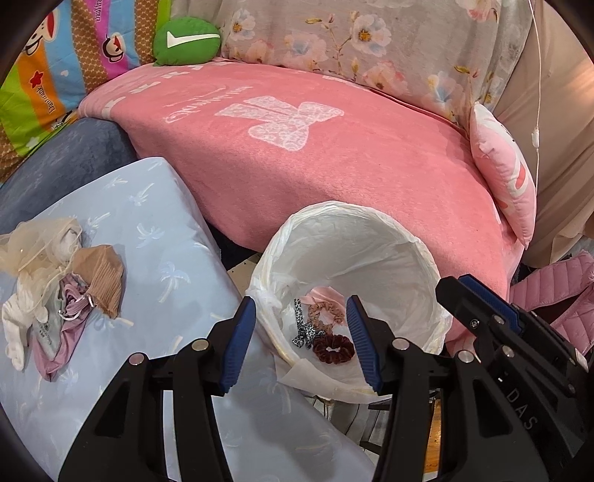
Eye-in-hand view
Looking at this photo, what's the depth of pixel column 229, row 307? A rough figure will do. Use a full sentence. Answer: The camera depth at pixel column 229, row 307 is 23 centimeters.
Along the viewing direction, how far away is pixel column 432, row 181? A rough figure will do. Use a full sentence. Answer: The distance between the camera and pixel column 432, row 181 comes out to 39 centimeters.
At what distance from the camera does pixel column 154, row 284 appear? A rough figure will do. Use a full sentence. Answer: The z-distance from the camera to pixel column 154, row 284 is 22 centimeters.
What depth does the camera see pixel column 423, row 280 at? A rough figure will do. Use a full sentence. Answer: In camera coordinates, pixel column 423, row 280 has a depth of 30 centimeters.
